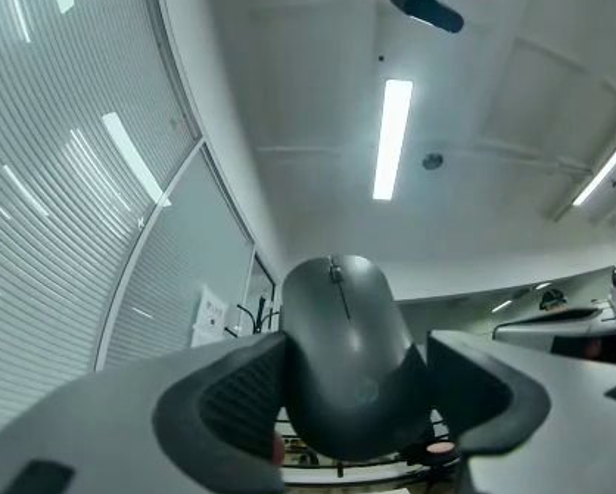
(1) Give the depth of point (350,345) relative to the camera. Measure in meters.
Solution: 0.08 meters
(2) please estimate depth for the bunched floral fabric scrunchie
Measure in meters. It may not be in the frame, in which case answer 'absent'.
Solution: absent
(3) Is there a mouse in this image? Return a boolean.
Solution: true
